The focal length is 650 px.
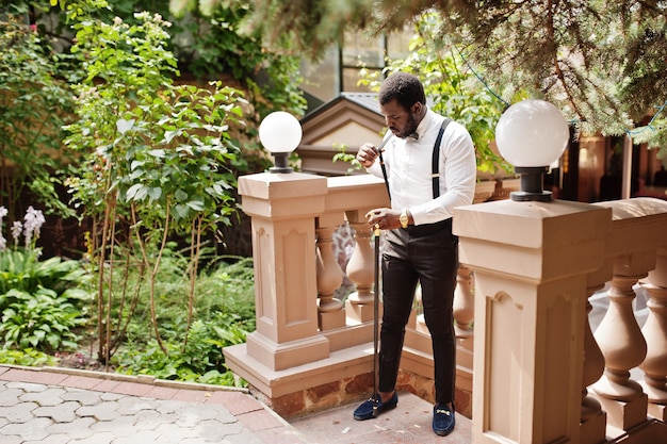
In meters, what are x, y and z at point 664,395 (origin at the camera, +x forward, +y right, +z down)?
(3.06, 1.56, 0.82)

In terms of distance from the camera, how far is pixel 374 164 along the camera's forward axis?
3893 mm

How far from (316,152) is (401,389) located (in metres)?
5.99

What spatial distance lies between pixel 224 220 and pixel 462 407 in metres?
2.07

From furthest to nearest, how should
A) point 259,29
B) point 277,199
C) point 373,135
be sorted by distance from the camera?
point 373,135 > point 277,199 > point 259,29

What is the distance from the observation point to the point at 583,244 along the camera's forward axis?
243 cm

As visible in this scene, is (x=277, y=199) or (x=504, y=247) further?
(x=277, y=199)

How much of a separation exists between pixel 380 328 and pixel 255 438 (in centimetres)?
103

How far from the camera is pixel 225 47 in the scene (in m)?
9.84

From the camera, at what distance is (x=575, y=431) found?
2.62 metres

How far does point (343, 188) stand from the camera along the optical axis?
3988mm

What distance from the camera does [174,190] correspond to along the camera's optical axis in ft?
14.5

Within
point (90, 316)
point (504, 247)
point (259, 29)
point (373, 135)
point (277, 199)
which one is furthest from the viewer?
point (373, 135)

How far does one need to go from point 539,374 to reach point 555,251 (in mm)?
473

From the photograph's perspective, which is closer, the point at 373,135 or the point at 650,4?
the point at 650,4

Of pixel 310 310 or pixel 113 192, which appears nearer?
pixel 310 310

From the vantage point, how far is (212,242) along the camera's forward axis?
1012 centimetres

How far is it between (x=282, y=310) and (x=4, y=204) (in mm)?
5613

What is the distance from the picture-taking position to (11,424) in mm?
3559

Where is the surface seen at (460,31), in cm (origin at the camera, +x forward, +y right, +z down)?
(281, 55, -82)

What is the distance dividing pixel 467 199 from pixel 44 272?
4.44m

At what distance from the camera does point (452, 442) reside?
354 cm

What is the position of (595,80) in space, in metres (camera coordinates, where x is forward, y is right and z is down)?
(3.24, 1.30, -0.71)
